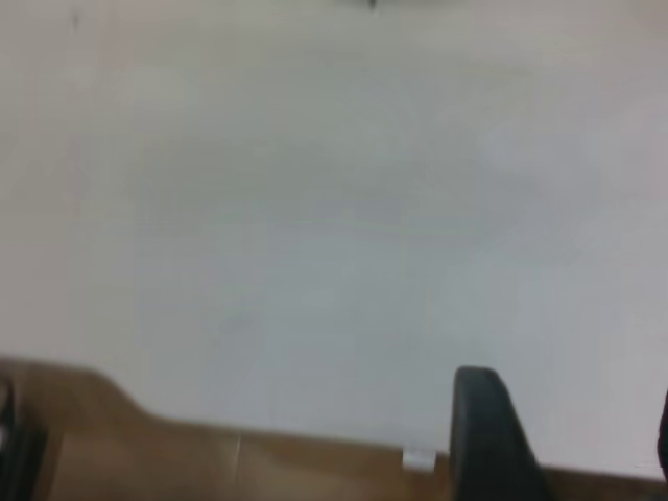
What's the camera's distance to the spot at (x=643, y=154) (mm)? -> About 451 mm
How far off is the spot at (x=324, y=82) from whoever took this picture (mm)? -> About 463 mm
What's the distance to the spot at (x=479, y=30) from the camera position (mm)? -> About 477 mm
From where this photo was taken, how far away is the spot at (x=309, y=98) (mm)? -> About 459 mm
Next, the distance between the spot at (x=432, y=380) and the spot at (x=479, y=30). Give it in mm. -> About 262 mm
